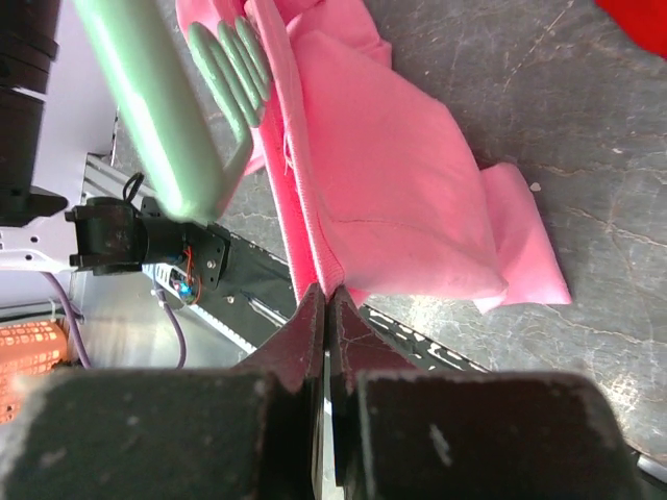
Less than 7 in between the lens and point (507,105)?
no

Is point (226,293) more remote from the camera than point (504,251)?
yes

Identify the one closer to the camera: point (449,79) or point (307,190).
Point (307,190) is closer.

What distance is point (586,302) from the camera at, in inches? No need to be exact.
Approximately 11 in.

